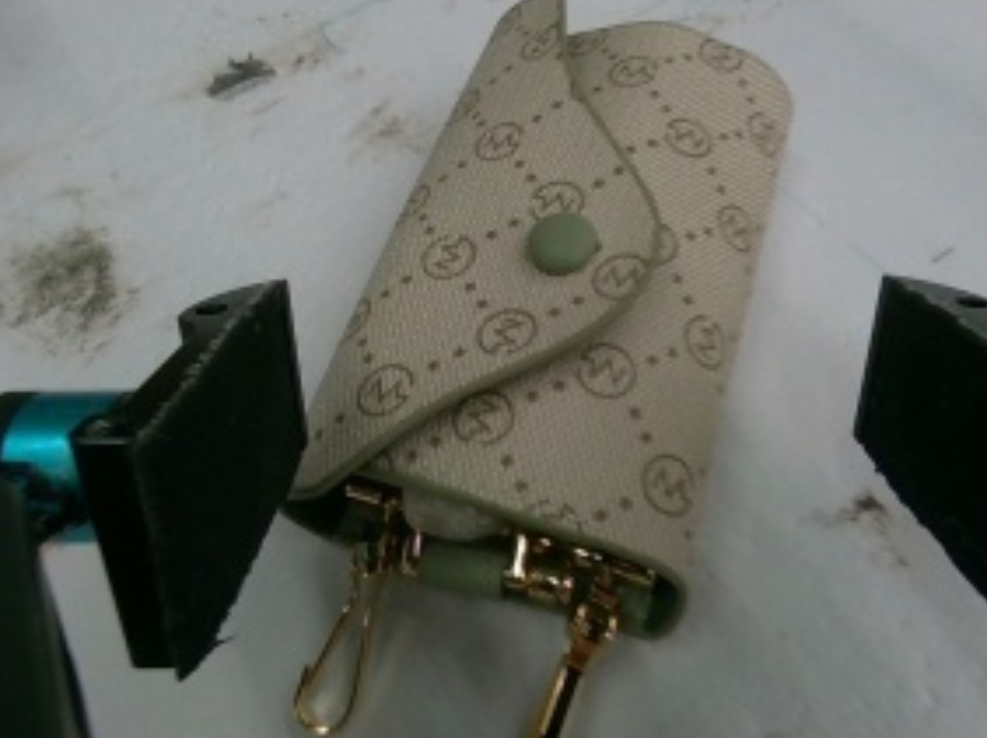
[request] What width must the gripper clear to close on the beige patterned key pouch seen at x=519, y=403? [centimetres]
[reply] ~5.7 cm
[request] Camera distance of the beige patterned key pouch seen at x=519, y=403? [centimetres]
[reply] ~10.4 cm
